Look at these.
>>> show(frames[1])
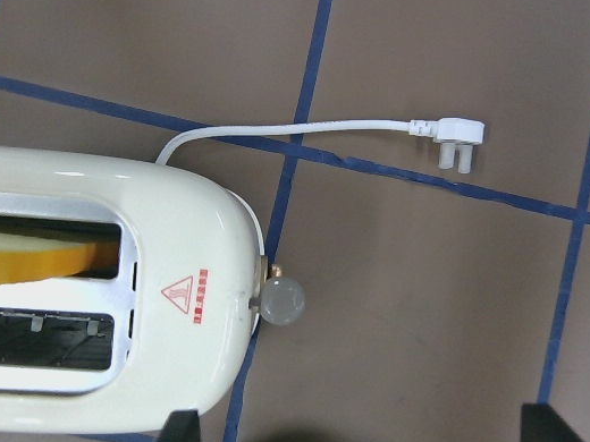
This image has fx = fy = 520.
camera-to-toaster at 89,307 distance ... 24 centimeters
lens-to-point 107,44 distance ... 40 centimeters
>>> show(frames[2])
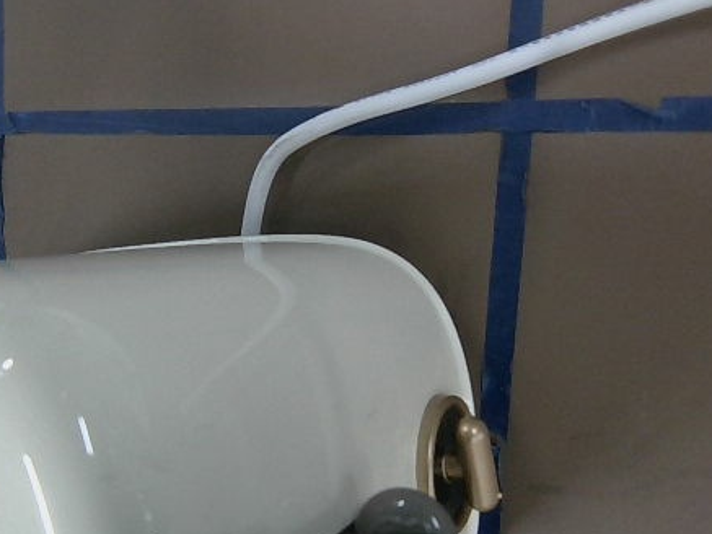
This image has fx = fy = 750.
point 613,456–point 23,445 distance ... 18 centimeters
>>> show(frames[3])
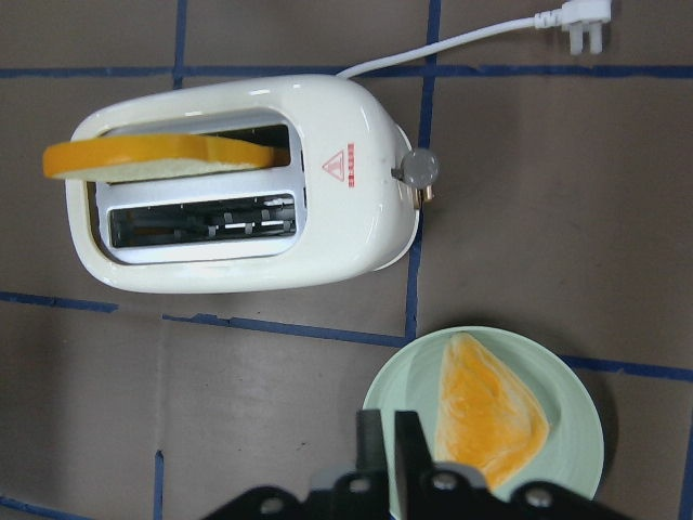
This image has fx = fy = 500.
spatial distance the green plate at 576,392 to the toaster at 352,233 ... 25 centimeters
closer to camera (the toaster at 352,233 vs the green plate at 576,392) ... the toaster
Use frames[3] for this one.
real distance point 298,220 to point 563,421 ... 29 centimeters
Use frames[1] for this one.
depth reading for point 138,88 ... 40 centimeters
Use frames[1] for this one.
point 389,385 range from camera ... 40 centimeters
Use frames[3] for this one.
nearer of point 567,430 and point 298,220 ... point 298,220
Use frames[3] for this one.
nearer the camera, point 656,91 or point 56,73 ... point 656,91
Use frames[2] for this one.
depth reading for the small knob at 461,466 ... 21 centimeters
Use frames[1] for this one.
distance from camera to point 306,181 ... 41 centimeters
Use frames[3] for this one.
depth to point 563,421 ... 42 centimeters
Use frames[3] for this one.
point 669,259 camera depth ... 40 centimeters
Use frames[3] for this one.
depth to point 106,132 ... 33 centimeters
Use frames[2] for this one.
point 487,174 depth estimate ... 25 centimeters
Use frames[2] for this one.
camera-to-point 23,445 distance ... 12 centimeters
